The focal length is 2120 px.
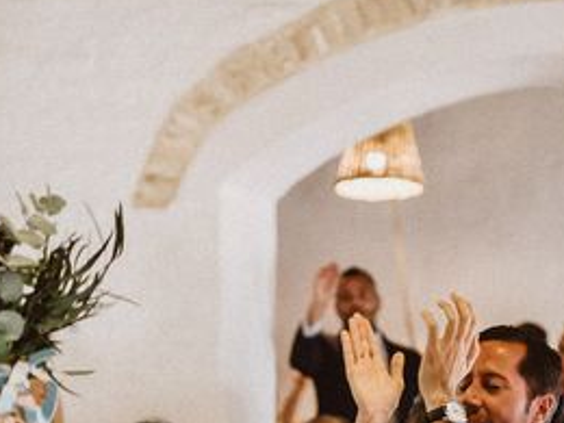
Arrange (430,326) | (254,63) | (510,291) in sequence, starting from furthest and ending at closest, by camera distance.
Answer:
(510,291) > (254,63) > (430,326)

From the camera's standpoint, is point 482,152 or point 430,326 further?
point 482,152

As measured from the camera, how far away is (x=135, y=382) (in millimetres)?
7904

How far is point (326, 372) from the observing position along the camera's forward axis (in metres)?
9.26

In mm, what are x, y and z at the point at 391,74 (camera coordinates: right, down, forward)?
(406, -506, 7868)

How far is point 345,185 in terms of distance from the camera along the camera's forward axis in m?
8.44

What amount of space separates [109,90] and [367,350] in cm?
419

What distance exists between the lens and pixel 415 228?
11.4 m

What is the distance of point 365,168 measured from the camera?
8379 millimetres

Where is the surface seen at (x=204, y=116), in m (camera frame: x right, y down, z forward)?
(-0.29, -0.36, 7.97)

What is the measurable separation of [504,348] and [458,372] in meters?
0.67

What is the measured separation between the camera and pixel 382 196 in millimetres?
8452

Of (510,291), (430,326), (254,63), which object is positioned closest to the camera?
(430,326)

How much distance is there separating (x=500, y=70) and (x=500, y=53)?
17 centimetres

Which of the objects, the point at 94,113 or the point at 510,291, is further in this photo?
the point at 510,291

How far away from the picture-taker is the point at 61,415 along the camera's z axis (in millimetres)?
7839

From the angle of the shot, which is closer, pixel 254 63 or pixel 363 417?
pixel 363 417

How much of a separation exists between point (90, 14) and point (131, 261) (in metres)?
0.98

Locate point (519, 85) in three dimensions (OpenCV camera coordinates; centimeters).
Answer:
(92, -49, 822)

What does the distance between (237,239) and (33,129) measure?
2.92ft

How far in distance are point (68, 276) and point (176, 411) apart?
3.62m

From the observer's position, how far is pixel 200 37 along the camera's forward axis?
8027 mm

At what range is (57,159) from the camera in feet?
26.5
